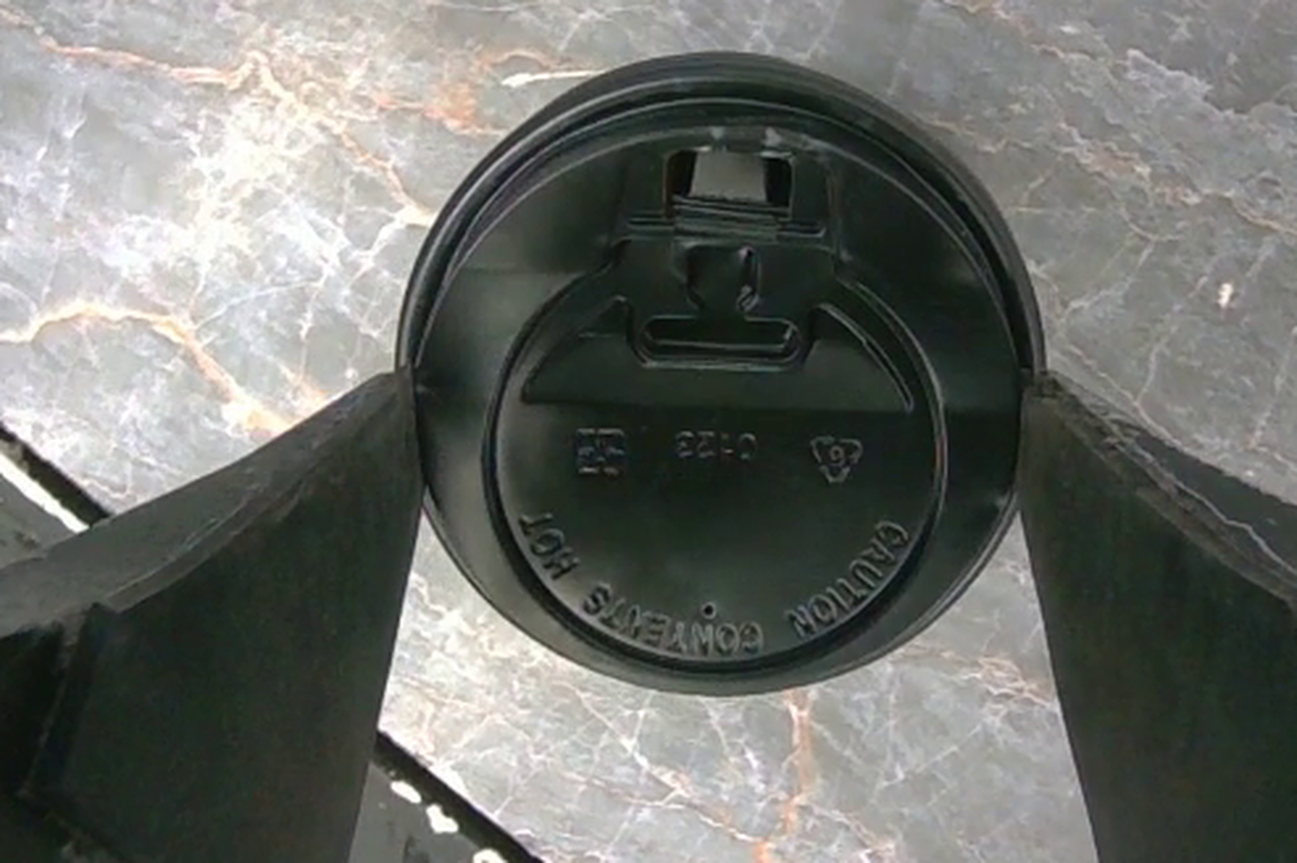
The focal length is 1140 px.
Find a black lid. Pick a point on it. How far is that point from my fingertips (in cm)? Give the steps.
Where the fingertips would meet: at (718, 395), depth ≈ 15.0 cm
Black lid: at (716, 343), depth ≈ 14.5 cm
Forward = object depth − fingertip depth = 14.5 − 15.0 = -0.5 cm
Right of the fingertips ≈ 0.0 cm
Down from the fingertips ≈ -0.7 cm
Total distance = √(forward² + right² + down²) = √((-0.5)² + 0.0² + (-0.7)²) = 0.9 cm
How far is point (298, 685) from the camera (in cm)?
10.3
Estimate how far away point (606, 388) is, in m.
0.145
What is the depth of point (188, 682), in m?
0.082
